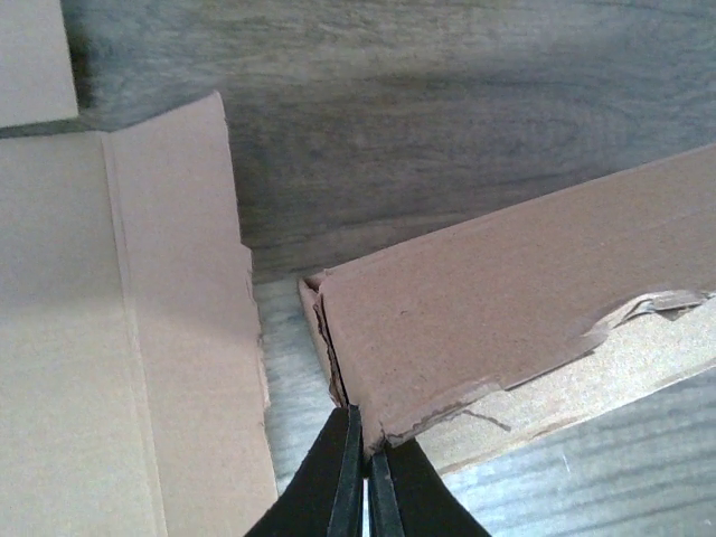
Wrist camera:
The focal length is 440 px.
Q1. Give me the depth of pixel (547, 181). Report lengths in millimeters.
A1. ~219 millimeters

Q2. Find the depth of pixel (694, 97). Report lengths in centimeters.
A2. ~23.7 centimeters

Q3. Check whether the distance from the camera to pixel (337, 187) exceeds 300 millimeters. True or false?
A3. false

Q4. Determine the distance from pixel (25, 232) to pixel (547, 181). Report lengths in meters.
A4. ~0.235 meters

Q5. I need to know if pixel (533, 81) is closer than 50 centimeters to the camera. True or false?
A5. true

